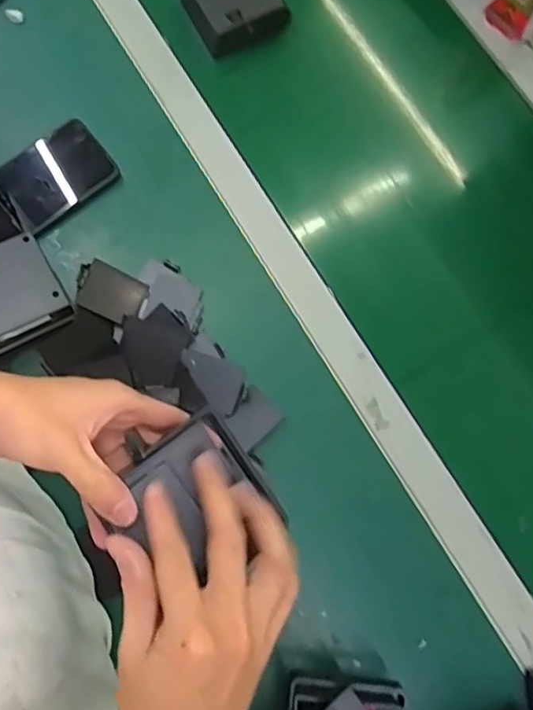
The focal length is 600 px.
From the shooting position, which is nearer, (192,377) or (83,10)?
(192,377)

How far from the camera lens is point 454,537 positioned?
570 mm

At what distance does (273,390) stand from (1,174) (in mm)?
351

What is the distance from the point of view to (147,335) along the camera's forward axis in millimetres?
544

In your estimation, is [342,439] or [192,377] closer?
[192,377]

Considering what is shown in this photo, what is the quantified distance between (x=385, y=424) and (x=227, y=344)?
0.182 metres

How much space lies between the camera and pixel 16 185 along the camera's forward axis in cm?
55.0

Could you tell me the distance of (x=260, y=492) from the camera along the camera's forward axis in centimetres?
35.2

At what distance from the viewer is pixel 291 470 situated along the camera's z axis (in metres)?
0.613

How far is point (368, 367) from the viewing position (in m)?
0.587

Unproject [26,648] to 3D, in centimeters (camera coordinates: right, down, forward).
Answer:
(-13.2, 15.7, 33.1)

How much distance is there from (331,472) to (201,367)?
0.548 ft

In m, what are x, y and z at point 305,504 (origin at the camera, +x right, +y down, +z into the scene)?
(0.033, 0.139, 0.597)

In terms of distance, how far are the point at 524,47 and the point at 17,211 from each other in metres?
0.573

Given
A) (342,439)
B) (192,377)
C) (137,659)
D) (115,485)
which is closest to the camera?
(137,659)

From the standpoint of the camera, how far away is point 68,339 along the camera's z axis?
0.523 meters

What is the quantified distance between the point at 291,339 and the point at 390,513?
0.192 metres

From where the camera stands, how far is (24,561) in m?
0.358

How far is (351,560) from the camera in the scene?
564 mm

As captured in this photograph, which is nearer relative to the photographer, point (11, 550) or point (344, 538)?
point (11, 550)

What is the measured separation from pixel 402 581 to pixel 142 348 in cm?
30.3

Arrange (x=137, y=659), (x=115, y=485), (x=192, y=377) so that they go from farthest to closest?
(x=192, y=377) > (x=115, y=485) > (x=137, y=659)

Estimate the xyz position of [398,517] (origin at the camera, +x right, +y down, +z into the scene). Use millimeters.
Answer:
(113, 141, 568)
